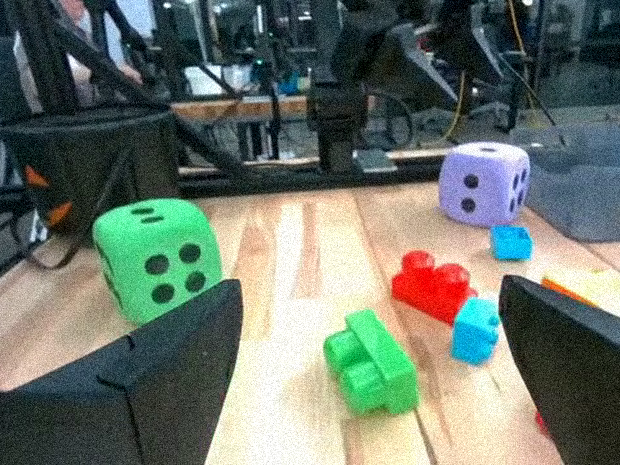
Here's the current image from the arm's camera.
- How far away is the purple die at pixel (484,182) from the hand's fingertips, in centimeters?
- The purple die at pixel (484,182) is 38.4 cm away.
